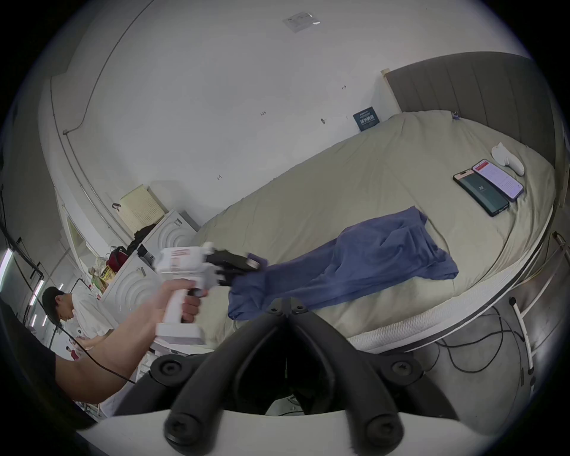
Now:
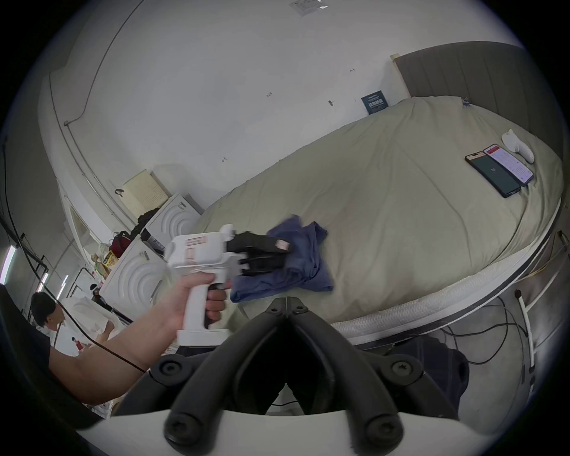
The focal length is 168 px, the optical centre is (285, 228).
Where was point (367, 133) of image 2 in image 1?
[357, 152]
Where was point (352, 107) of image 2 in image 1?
[344, 124]
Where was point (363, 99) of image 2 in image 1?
[355, 116]
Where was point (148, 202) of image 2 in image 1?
[145, 217]
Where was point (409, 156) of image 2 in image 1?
[398, 178]
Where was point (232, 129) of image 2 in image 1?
[226, 148]
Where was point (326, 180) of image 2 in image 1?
[317, 203]
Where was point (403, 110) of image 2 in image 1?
[393, 127]
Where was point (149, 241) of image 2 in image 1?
[145, 257]
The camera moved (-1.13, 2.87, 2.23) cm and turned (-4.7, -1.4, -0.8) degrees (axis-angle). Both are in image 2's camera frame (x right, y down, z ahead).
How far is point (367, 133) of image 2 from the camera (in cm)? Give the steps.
In image 1: (357, 152)
Lens distortion: too large to triangulate
Depth by eye ~ 63.8 cm
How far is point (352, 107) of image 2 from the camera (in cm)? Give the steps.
In image 1: (344, 124)
Lens distortion: too large to triangulate
Depth by eye ~ 94.5 cm
